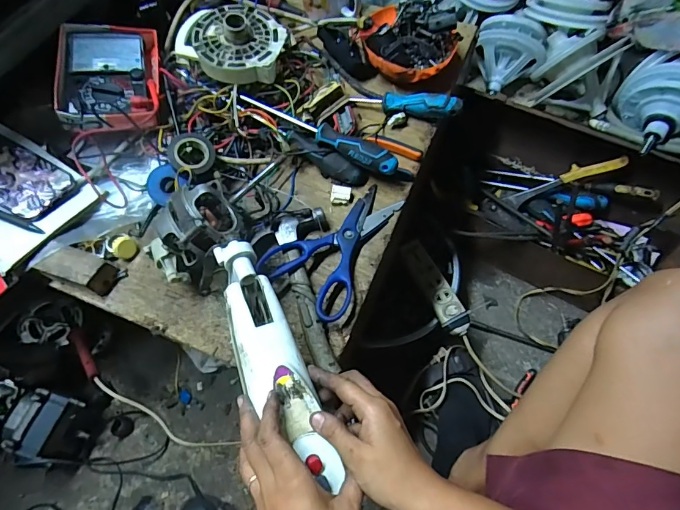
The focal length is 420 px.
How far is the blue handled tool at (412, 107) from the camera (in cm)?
61.6
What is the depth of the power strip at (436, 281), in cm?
73.2
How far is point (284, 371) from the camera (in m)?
0.392
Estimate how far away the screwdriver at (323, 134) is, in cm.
57.2
